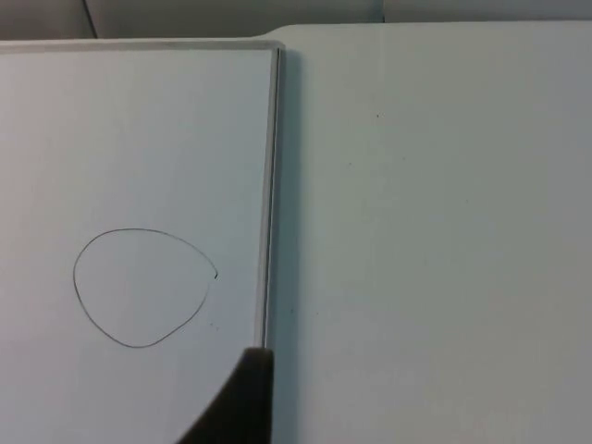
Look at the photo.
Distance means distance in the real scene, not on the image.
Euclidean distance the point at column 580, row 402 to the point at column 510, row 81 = 38.0 centimeters
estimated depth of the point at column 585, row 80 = 63.2 centimeters
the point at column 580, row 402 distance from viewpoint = 39.4 centimeters
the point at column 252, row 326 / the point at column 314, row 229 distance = 11.3 centimeters
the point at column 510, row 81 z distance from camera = 63.6 centimeters
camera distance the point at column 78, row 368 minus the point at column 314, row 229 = -8.4 centimeters
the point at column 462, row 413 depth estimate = 39.2 centimeters
